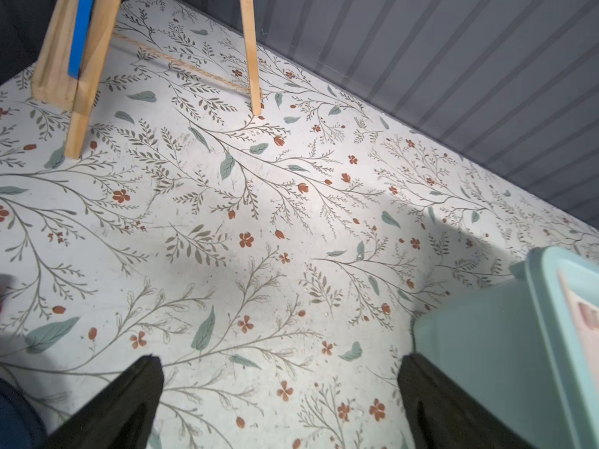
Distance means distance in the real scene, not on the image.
The distance from the spot at pixel x=117, y=128 to the spot at pixel x=169, y=187 is 90 millimeters.
A straight line from the spot at pixel x=562, y=403 to the spot at pixel x=225, y=226 would be 261 millimeters long.
From the viewpoint of this photo, the spot at pixel x=209, y=416 is 190 millimeters away.
Of the spot at pixel x=562, y=403 and the spot at pixel x=394, y=313, the lower depth value goes to the spot at pixel x=562, y=403.
